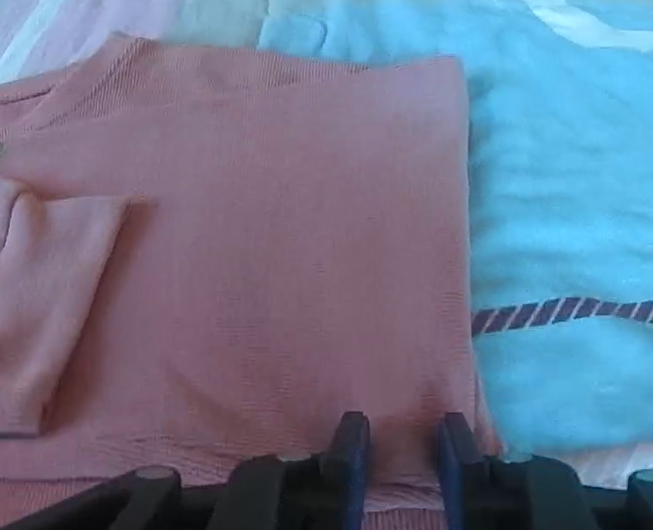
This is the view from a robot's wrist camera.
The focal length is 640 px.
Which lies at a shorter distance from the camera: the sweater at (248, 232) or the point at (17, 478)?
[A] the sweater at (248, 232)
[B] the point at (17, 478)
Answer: B
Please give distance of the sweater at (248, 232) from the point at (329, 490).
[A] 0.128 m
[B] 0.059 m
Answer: A
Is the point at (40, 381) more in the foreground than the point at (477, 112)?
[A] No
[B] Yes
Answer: B
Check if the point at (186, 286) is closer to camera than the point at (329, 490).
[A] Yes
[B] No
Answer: B
